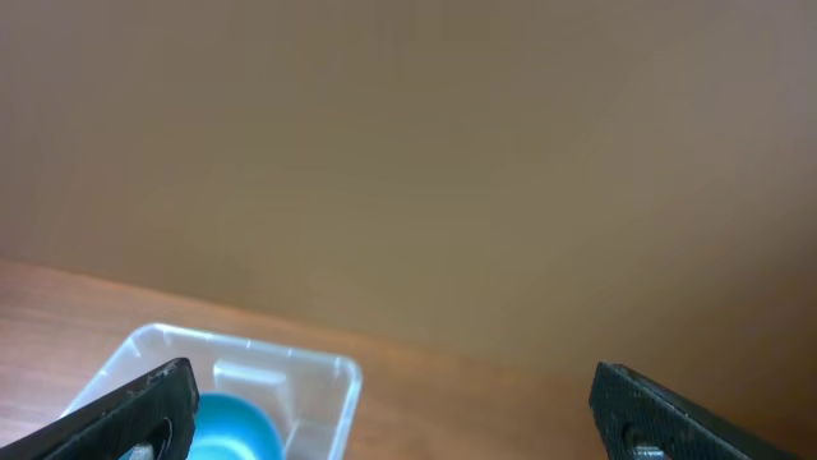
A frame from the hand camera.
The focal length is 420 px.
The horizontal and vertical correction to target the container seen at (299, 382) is 0.127 m left and 0.300 m down.
